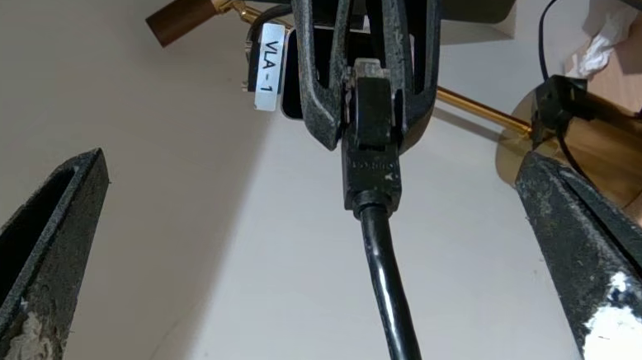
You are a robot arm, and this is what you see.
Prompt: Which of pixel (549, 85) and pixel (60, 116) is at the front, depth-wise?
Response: Pixel (60, 116).

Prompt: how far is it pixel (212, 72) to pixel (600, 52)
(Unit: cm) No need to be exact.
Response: 52 centimetres.

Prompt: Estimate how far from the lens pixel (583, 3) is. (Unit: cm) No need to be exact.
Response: 85 centimetres.

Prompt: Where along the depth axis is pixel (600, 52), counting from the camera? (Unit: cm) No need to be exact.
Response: 76 centimetres.

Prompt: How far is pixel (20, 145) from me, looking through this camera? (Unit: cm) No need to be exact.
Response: 49 centimetres.

